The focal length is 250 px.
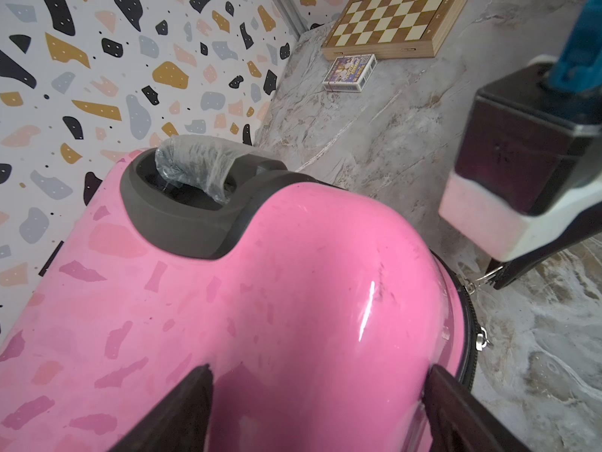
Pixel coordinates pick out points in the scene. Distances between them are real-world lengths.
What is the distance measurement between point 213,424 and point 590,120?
0.137 meters

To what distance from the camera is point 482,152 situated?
7.1cm

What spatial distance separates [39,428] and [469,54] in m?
0.540

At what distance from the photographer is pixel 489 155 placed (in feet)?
0.228

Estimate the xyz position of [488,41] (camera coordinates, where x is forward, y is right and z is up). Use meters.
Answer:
(0.336, 0.259, 0.237)

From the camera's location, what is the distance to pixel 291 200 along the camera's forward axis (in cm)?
10.8

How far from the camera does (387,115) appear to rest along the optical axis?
39.0 centimetres

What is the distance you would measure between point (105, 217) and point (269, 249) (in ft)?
0.473

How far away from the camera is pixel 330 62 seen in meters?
0.531

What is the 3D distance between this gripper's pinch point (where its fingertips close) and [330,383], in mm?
16

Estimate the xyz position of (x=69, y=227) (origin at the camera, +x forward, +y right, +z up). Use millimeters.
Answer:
(405, -343, -3)

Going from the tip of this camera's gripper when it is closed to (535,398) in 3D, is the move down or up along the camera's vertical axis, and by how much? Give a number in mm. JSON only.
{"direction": "down", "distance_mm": 79}

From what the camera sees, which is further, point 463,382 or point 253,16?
point 253,16

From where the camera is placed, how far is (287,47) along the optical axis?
0.674 m

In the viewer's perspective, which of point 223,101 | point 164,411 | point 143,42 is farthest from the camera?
point 223,101

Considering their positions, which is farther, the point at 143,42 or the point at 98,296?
the point at 143,42

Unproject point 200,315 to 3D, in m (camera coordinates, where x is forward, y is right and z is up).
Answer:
(0.117, -0.045, -0.038)

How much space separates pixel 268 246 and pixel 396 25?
0.468 metres

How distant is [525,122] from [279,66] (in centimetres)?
70.7

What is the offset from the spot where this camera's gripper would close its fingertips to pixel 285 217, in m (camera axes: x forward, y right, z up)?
(0.013, -0.014, 0.056)

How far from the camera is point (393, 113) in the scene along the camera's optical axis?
38.5cm

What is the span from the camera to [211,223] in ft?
0.421

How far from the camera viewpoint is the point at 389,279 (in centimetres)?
8.2

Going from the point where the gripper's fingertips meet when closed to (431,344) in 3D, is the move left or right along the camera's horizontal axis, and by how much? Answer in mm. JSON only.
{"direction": "right", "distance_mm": 37}

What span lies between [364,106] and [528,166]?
1.335 feet

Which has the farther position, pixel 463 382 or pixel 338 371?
pixel 463 382

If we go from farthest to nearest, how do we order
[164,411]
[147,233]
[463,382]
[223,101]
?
[223,101] → [147,233] → [463,382] → [164,411]
